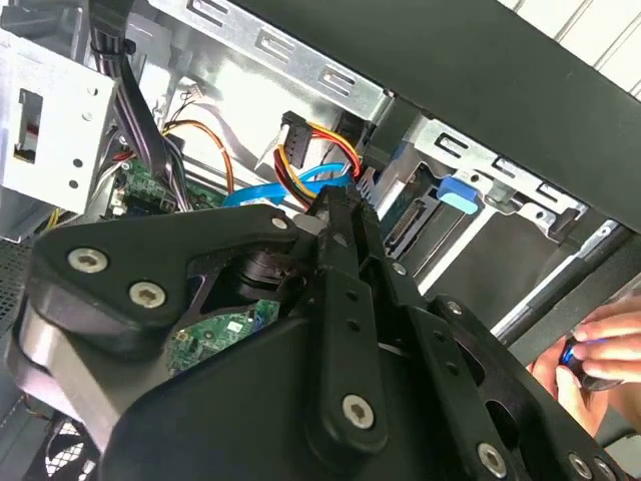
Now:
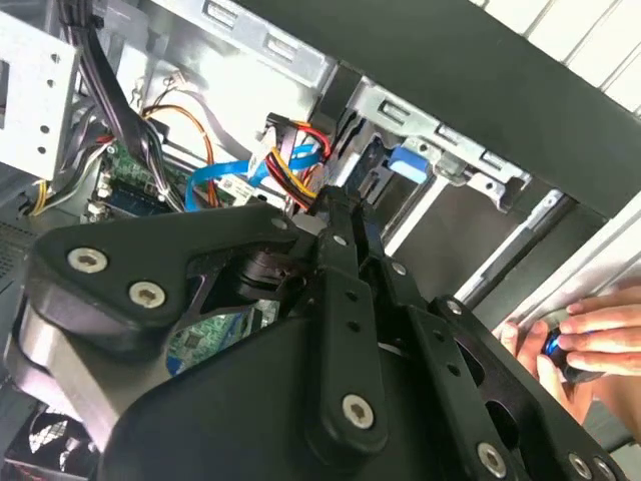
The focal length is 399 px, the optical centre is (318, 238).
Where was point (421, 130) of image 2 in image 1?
[477, 163]
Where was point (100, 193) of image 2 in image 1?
[115, 211]
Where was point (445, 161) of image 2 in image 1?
[493, 190]
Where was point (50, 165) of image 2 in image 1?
[82, 200]
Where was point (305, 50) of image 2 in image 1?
[363, 83]
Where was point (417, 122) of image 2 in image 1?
[474, 155]
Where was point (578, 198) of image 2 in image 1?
[635, 229]
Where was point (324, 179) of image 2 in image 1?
hidden
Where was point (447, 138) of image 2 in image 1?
[504, 170]
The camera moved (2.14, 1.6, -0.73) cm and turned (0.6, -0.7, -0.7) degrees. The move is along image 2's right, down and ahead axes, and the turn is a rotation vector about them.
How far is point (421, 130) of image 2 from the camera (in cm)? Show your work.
Match in image 1: (477, 163)
Lens distortion: small
Without the rotation = (477, 163) rotated by (-0.6, 0.7, 0.7) degrees = (483, 169)
Shift in x = 483 - 421 = 62 px
Pixels from centre = 483 - 318 = 165 px
Depth = (focal length × move right - pixels from centre × move ahead) / shift = (399 × 2.14 - 165 × (-0.73)) / 62 = (853.86 - (-120.45)) / 62 = 974.31 / 62 = 15.7 cm
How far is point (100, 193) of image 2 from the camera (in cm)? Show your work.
Match in image 1: (115, 211)
Lens distortion: small
Without the rotation = (115, 211) rotated by (-0.6, 0.7, 0.7) degrees = (122, 213)
Shift in x = 122 - 100 = 22 px
Pixels from centre = 122 - 318 = -196 px
Depth = (focal length × move right - pixels from centre × move ahead) / shift = (399 × 2.14 - (-196) × (-0.73)) / 22 = (853.86 - 143.08) / 22 = 710.78 / 22 = 32.3 cm
